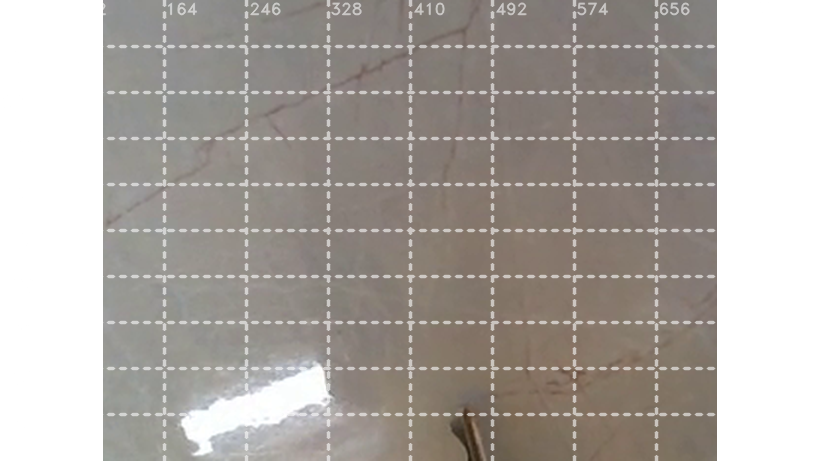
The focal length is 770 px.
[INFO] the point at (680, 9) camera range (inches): 2.7
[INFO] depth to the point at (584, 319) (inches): 3.2
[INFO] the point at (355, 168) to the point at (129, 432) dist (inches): 1.7
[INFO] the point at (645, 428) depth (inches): 3.4
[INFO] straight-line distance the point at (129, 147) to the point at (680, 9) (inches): 2.2
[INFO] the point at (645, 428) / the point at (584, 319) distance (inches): 0.6
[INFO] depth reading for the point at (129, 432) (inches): 3.7
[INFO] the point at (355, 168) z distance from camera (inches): 3.1
